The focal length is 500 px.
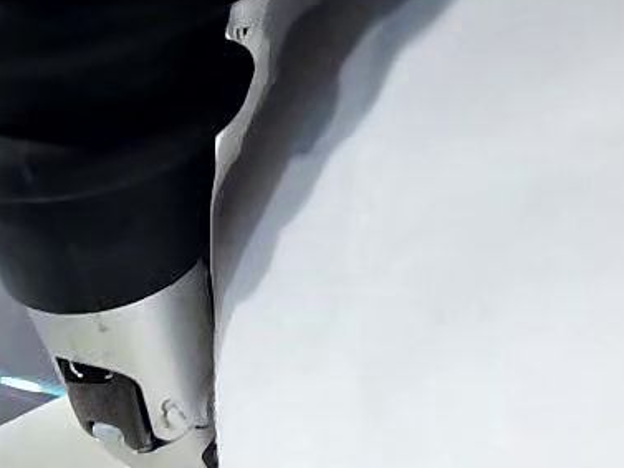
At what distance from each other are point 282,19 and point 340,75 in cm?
1.6

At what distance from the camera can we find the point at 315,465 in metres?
0.07

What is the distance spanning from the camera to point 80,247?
5.9 centimetres

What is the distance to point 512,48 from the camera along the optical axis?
53mm

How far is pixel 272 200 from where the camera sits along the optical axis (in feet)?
0.23

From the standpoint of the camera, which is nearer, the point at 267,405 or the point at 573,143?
the point at 573,143

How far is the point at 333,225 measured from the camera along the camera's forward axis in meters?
0.06

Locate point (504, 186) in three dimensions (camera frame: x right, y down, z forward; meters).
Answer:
(0.020, -0.005, 0.053)

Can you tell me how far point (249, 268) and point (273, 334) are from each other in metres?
0.01

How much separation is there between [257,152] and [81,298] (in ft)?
0.10

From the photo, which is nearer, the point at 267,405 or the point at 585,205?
the point at 585,205

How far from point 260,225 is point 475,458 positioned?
3.8 centimetres

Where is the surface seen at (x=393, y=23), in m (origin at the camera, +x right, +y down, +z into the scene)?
(0.010, -0.025, 0.060)

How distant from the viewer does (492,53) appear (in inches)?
2.14

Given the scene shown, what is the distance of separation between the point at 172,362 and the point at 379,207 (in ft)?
0.13

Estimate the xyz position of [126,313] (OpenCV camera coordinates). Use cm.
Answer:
(-2.6, 1.1, 6.8)

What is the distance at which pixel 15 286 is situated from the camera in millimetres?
64

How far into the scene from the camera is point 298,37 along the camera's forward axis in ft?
0.23

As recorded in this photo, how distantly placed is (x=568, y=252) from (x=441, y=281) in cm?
1.3

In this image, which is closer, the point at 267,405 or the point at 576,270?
the point at 576,270

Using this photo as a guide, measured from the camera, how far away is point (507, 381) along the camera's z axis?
2.01 inches
